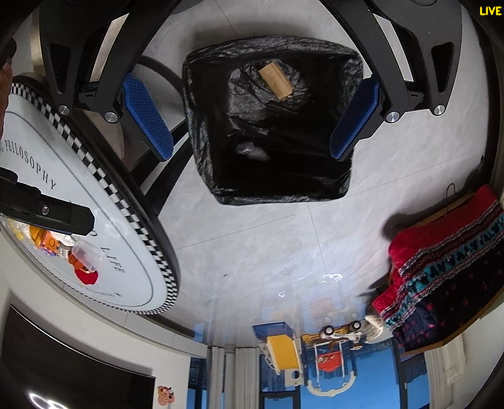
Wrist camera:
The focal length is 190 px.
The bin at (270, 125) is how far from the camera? about 0.512 m
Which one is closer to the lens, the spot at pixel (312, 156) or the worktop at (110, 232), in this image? the worktop at (110, 232)
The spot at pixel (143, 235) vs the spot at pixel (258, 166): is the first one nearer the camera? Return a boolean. true
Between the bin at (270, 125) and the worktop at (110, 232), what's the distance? about 0.470 m
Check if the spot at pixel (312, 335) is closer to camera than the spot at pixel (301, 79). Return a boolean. false
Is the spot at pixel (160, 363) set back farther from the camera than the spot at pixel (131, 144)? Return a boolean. true
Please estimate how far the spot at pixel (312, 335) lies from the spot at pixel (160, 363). about 2.087 m
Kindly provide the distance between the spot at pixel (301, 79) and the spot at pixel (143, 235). about 0.505 m
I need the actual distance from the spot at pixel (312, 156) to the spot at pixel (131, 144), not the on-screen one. about 0.581 m
